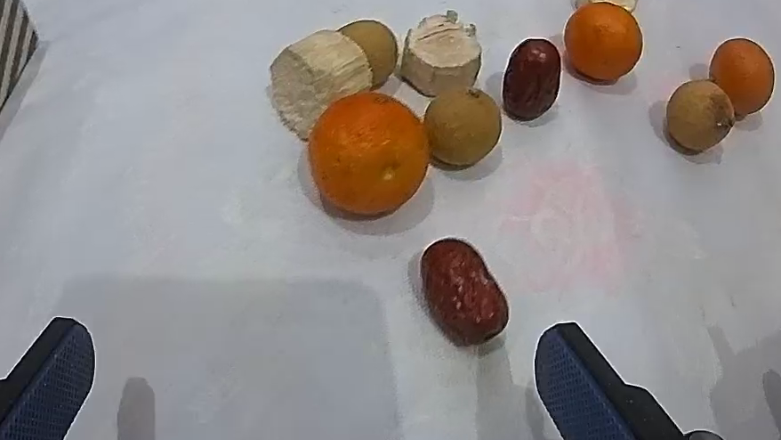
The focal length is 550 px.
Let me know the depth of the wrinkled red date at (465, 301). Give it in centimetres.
About 12.9 centimetres from the camera.
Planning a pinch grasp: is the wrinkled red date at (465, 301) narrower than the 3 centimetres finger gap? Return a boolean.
true
